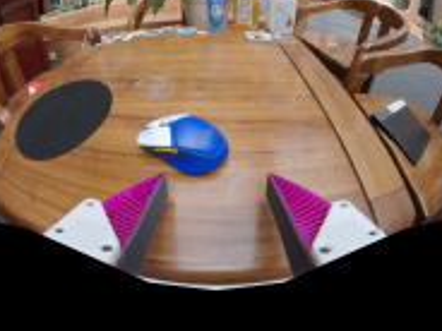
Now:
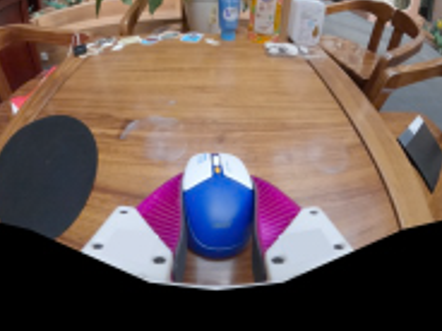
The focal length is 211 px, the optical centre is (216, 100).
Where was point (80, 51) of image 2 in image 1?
[96, 41]
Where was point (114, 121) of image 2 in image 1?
[124, 80]
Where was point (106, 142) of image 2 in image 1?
[119, 92]
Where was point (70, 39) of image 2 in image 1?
[83, 35]
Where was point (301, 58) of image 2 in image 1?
[274, 43]
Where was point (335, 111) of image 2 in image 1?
[292, 75]
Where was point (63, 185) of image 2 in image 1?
[84, 117]
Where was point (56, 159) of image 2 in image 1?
[80, 104]
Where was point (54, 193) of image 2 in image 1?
[76, 122]
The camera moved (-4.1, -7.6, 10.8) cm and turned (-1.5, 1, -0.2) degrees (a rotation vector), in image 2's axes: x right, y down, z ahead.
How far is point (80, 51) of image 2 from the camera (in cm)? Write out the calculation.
In image 1: (96, 41)
Lens distortion: too large to triangulate
Estimated depth ≈ 44.1 cm
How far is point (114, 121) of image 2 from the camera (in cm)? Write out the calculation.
In image 1: (124, 80)
Lens distortion: too large to triangulate
Estimated depth ≈ 26.6 cm
